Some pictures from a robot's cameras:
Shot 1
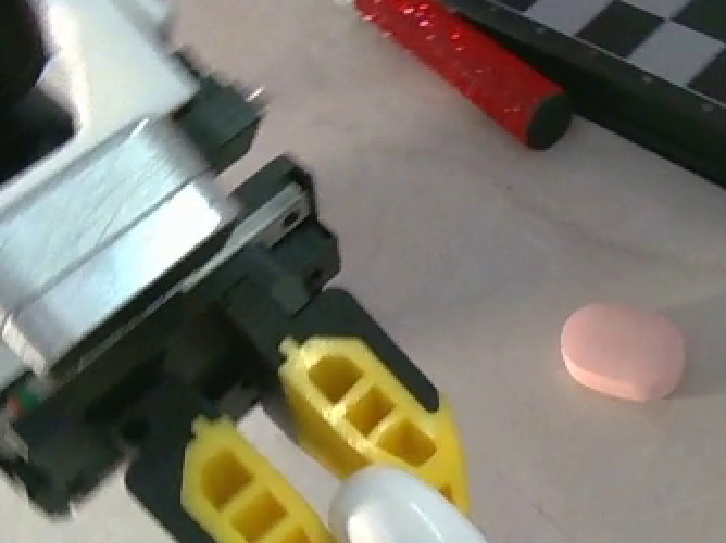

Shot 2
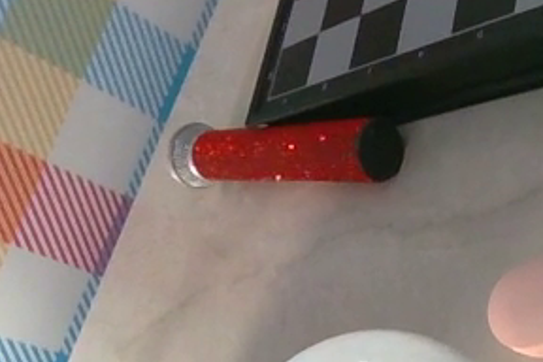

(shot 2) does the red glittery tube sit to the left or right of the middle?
Right.
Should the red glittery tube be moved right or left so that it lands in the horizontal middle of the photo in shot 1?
Left.
